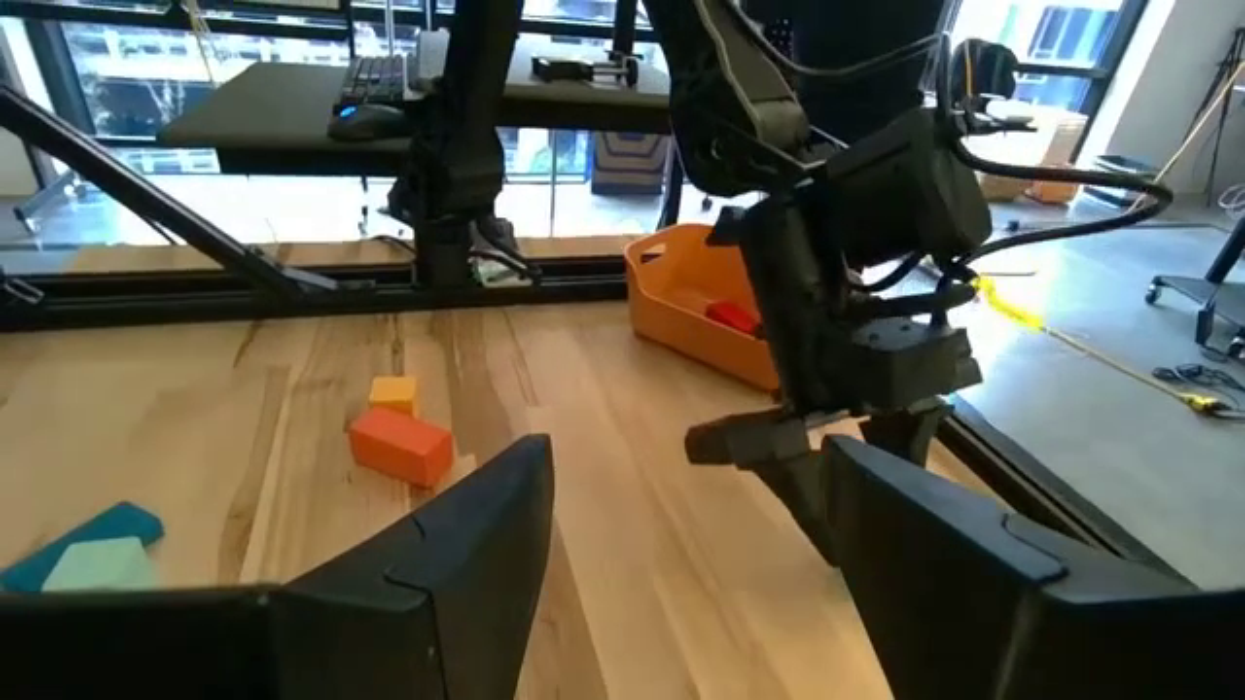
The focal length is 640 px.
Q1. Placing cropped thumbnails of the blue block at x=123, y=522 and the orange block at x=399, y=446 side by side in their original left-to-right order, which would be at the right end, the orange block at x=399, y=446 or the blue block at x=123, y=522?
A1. The orange block.

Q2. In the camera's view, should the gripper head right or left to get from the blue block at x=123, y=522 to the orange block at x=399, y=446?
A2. Right.

